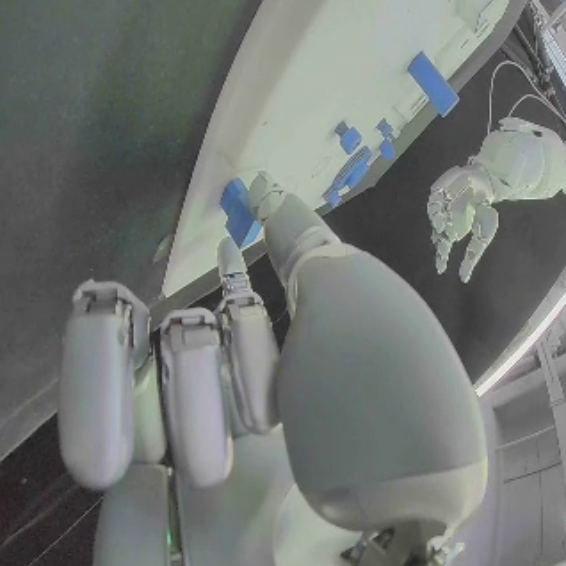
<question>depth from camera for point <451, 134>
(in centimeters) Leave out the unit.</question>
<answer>63.6</answer>
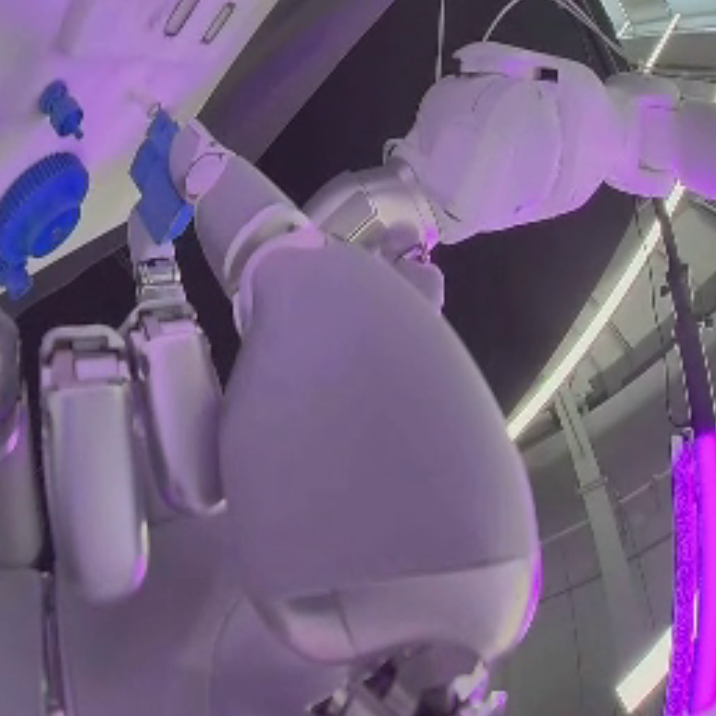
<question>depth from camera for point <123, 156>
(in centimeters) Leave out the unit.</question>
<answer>19.9</answer>
